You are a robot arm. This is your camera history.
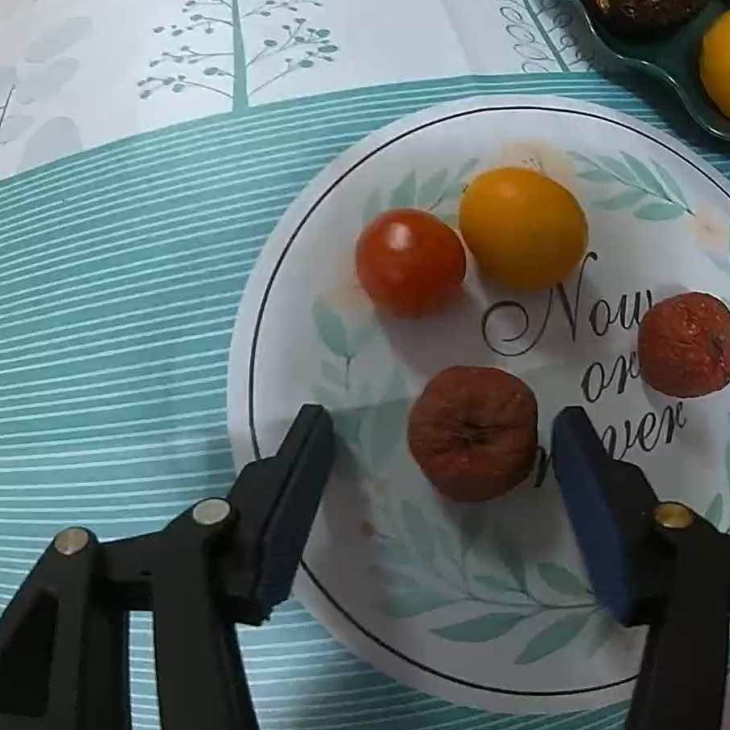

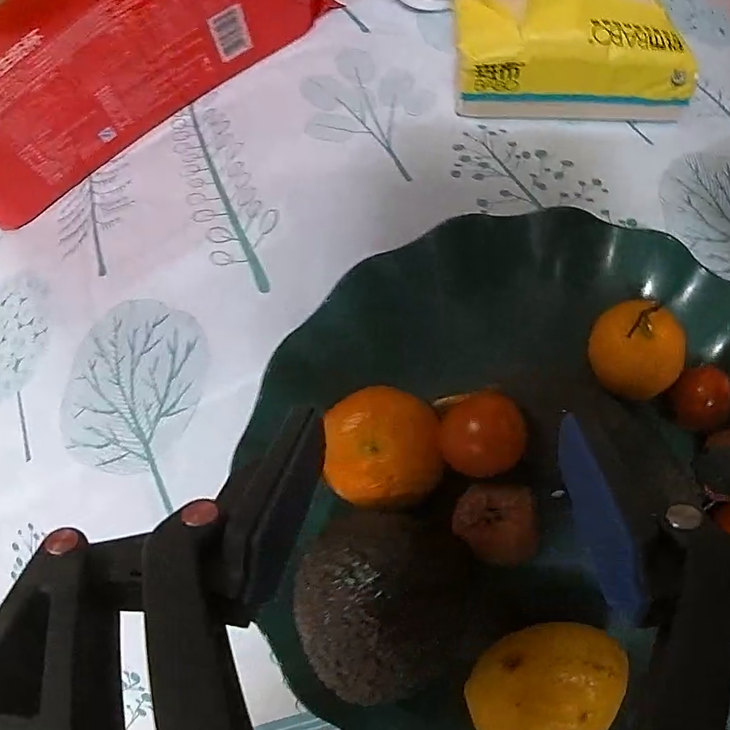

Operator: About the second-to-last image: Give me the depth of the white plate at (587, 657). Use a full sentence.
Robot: The estimated depth of the white plate at (587, 657) from the camera is 11 cm.
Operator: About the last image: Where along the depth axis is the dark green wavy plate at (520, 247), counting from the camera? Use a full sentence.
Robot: The camera's distance to the dark green wavy plate at (520, 247) comes out to 21 cm.
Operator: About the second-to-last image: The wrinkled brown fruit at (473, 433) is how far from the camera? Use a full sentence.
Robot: The range from the camera to the wrinkled brown fruit at (473, 433) is 10 cm.
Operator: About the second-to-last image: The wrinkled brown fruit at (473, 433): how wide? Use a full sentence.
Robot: The physical width of the wrinkled brown fruit at (473, 433) comes out to 3 cm.
